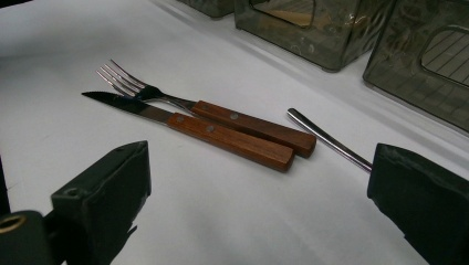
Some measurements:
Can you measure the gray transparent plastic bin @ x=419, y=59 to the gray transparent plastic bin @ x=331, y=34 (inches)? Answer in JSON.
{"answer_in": 2.7}
